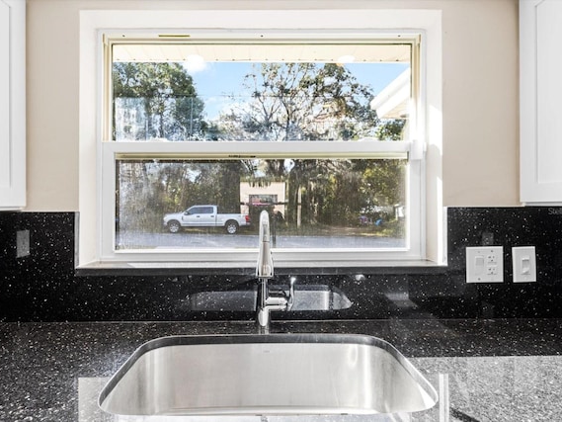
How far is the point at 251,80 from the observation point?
1578 millimetres

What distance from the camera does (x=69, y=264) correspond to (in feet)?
4.47

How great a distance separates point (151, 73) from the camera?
156cm

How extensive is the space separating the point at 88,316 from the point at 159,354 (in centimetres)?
34

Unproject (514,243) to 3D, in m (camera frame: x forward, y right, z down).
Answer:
(1.43, 0.81, 0.11)

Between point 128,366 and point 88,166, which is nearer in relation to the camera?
point 128,366

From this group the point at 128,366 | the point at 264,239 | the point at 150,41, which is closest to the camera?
the point at 128,366

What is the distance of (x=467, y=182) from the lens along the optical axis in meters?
1.42

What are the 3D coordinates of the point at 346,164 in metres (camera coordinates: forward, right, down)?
(1.56, 0.25, -0.18)

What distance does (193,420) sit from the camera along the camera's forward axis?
79 centimetres

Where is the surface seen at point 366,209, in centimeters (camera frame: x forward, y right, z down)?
(157, 33, -1)

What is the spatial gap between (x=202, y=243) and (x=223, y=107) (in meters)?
0.53

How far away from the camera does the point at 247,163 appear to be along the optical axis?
5.08 feet

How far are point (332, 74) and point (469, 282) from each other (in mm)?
912

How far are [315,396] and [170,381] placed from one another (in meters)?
0.45

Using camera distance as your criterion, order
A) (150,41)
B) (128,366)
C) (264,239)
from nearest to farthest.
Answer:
(128,366) < (264,239) < (150,41)

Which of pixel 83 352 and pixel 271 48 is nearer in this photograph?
pixel 83 352

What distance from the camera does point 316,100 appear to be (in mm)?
1582

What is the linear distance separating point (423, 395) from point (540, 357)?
0.38 m

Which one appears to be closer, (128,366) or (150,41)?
(128,366)

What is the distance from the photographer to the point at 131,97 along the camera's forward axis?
155 cm

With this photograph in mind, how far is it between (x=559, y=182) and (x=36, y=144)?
65.1 inches

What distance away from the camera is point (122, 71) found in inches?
61.3
